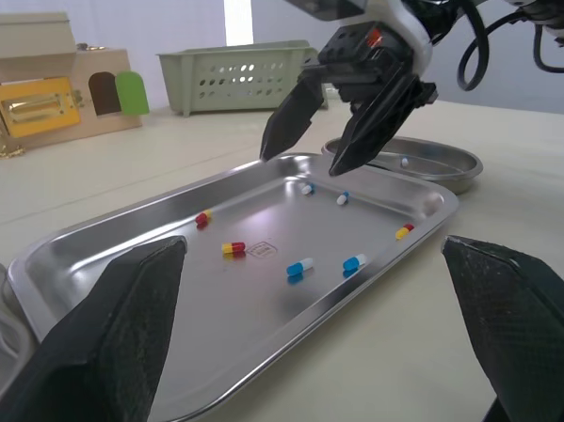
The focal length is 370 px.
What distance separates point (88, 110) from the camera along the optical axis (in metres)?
0.637

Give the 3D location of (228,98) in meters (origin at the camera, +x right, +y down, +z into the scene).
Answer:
(-0.104, -0.222, 0.727)

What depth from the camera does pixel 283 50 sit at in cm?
67.8

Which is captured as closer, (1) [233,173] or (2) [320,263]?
(2) [320,263]

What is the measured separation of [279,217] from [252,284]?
0.099 meters

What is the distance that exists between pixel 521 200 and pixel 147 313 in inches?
14.61

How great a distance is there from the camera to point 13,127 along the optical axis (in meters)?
0.557

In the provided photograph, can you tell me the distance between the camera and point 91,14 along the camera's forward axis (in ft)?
2.791

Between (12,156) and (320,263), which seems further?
(12,156)

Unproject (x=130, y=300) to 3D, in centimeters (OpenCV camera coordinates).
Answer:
(-2.7, 1.6, 6.6)

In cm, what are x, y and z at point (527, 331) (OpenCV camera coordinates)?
(4.6, 2.3, 6.8)

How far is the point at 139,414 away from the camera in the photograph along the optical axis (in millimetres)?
69

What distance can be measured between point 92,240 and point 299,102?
0.196 meters

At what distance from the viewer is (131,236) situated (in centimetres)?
31.5

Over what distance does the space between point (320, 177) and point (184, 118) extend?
1.388 ft

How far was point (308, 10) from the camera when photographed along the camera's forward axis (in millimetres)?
235

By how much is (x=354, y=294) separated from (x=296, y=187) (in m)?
0.202

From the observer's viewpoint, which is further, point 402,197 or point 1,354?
point 402,197

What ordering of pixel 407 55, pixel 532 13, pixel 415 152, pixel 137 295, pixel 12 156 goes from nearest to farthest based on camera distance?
1. pixel 137 295
2. pixel 407 55
3. pixel 532 13
4. pixel 415 152
5. pixel 12 156

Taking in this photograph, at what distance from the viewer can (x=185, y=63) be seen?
0.691m

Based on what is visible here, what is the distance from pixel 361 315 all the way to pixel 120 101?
614 millimetres

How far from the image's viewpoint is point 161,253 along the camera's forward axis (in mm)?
83

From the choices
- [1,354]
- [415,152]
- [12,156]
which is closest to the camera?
[1,354]
